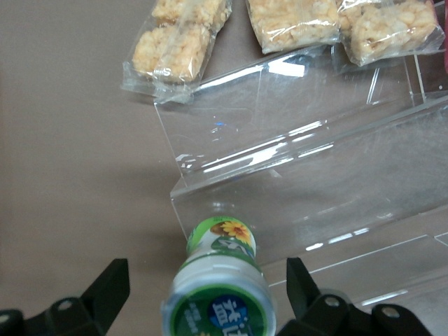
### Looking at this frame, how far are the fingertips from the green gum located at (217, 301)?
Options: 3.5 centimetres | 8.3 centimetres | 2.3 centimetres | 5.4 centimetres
3.5 centimetres

